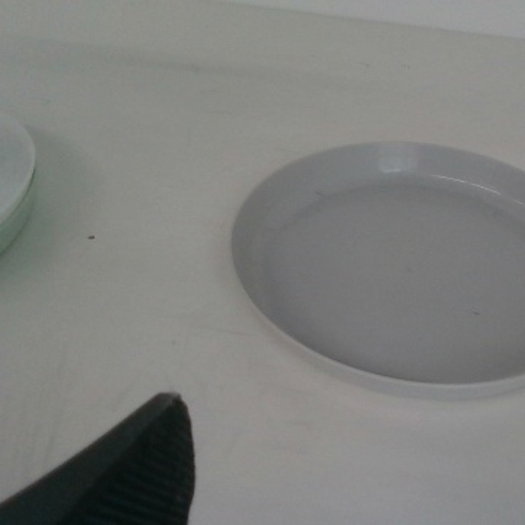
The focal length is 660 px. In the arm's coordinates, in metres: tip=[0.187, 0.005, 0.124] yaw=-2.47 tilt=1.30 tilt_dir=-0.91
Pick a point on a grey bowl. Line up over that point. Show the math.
Grey bowl: pixel (422, 261)
Spot straight below the gripper: below the picture
Gap right in the picture ≈ 0.029 m
Gap up in the picture ≈ 0.194 m
Picture right, in the arm's axes = (cos(yaw), sin(yaw)) = (cos(-2.47), sin(-2.47)) = (-0.783, -0.622)
Picture up, in the arm's axes = (-sin(yaw), cos(yaw)) = (0.622, -0.783)
Move = gap right × picture right + gap up × picture up = 0.029 × (-0.783, -0.622) + 0.194 × (0.622, -0.783) = (0.098, -0.170) m
Goal = tip + move = (0.187, 0.005) + (0.098, -0.170) = (0.285, -0.165) m
Length of the move = √(0.098² + (-0.170)²) = 0.196 m
Lined up before moving (within 0.02 m)? 0.196 ≥ 0.02, so no
